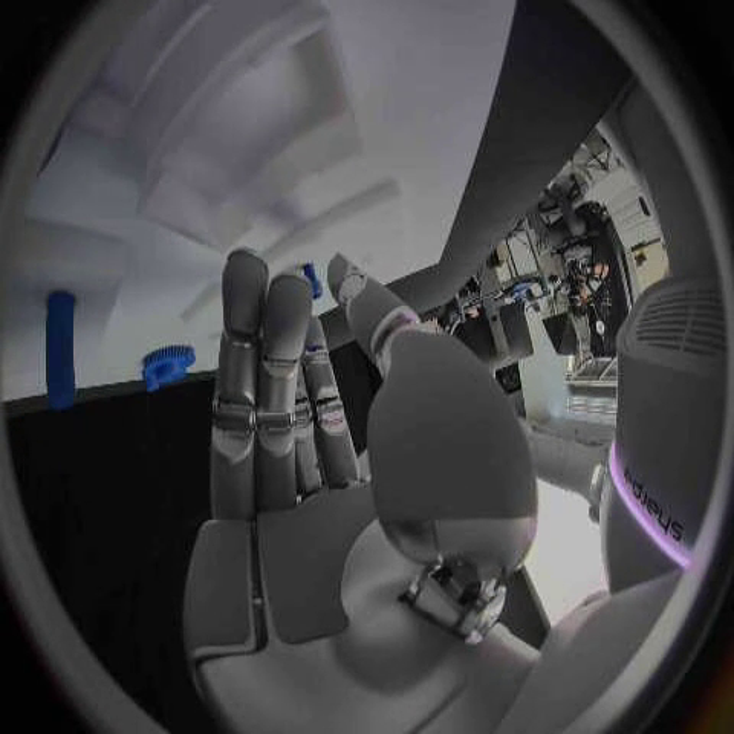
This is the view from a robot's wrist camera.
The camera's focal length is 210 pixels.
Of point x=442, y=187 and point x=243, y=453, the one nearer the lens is point x=243, y=453.
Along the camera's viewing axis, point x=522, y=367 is 267 cm out.
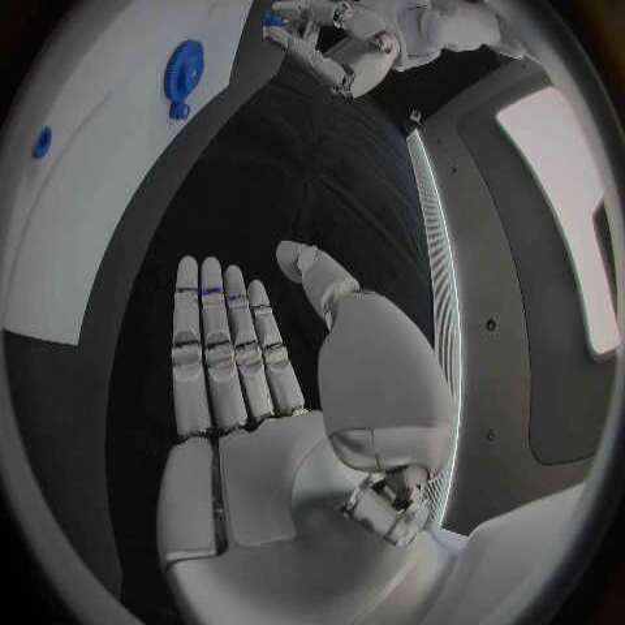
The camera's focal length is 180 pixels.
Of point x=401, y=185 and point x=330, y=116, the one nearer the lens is point x=330, y=116.
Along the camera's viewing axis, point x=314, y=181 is 82 cm out.
